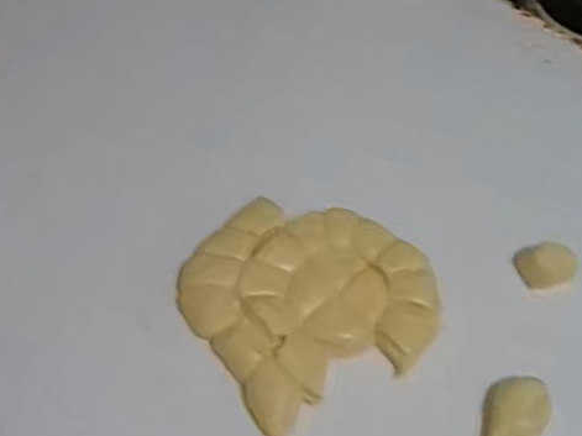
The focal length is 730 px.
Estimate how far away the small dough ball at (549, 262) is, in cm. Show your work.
Endpoints: (512, 261), (577, 261)
Actual span ≈ 6.4 cm
Apparent span = 577 − 512 = 65 px
Depth = focal length × actual span / apparent span = 730 × 6.4 / 65 = 71.9 cm
